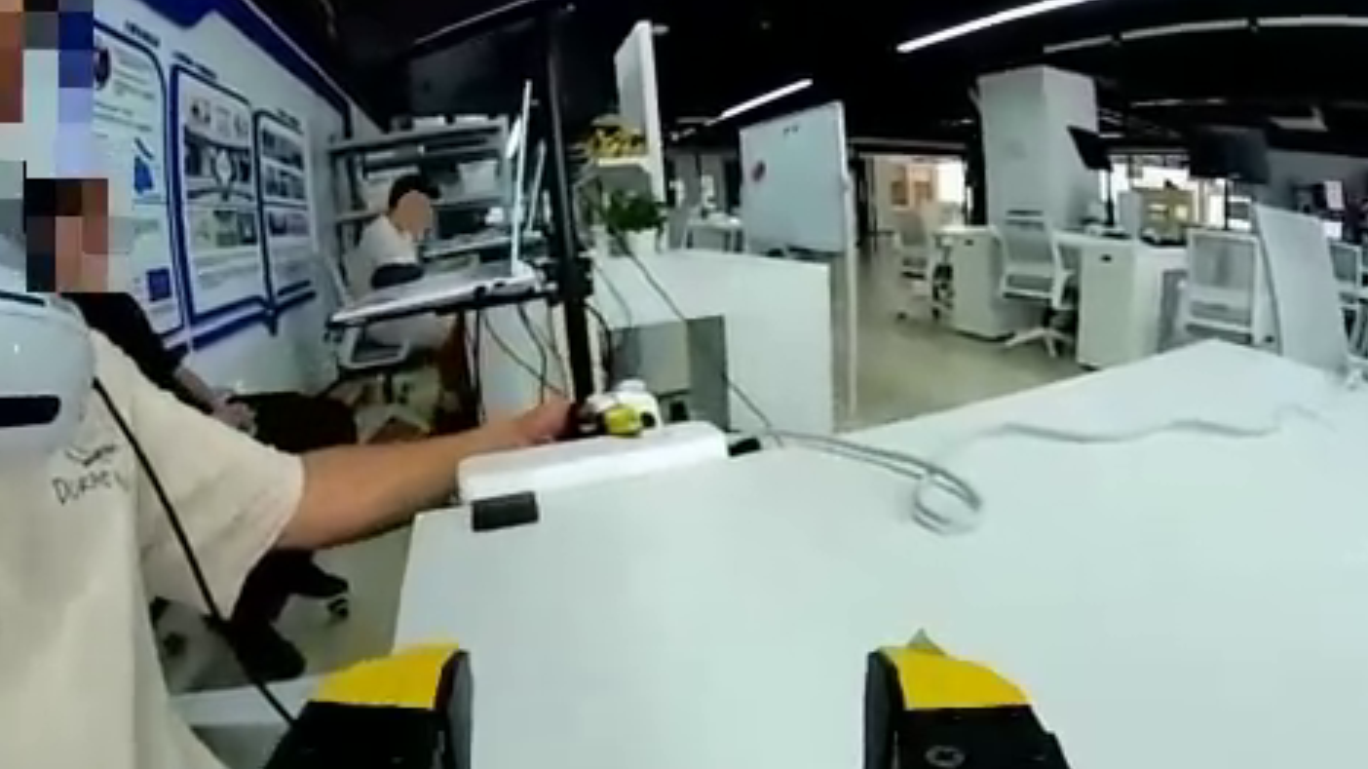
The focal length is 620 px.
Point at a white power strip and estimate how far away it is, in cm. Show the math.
Location: (556, 469)
Edge pixels: (461, 484), (726, 439)
Apparent size = √((726 - 461)² + (484 - 439)²) = 269 px
Physical size ≈ 22.3 cm
Depth = focal length × physical size / apparent size = 620 × 22.3 / 269 = 51.4 cm
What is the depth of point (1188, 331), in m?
2.340
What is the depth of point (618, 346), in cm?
194.9
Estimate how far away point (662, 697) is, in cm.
25.1
